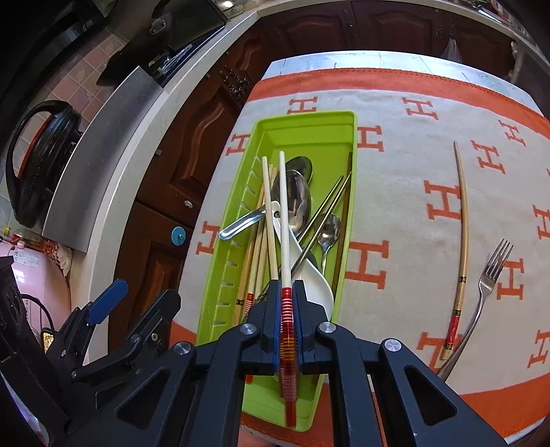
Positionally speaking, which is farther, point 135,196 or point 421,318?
point 135,196

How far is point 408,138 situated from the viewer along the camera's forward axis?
20.3 cm

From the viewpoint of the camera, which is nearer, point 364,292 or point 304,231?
point 364,292

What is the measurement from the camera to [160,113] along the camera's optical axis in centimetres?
27.2

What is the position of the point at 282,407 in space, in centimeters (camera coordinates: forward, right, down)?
(14.3, -0.2, 15.4)

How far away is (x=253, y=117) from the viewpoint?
11.96 inches

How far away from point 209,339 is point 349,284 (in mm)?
143

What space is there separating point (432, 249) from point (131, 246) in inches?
15.97

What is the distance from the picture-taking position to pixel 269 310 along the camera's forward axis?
9.0cm

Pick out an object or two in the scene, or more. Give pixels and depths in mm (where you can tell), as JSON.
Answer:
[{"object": "green tray", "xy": [220, 275], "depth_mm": 192}, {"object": "red-handled chopstick", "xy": [284, 220]}]

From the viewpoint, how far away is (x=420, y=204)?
0.18 m

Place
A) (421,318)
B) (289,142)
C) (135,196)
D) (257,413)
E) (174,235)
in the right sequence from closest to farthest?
(257,413) < (421,318) < (289,142) < (135,196) < (174,235)

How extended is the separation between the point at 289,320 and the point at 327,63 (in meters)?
0.44

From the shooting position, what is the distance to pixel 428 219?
17.2 centimetres

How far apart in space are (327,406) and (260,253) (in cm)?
17.2

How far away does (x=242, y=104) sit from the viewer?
510 mm

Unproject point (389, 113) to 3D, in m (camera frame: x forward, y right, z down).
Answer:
(0.221, 0.140, -0.162)

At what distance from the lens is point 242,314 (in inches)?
8.04
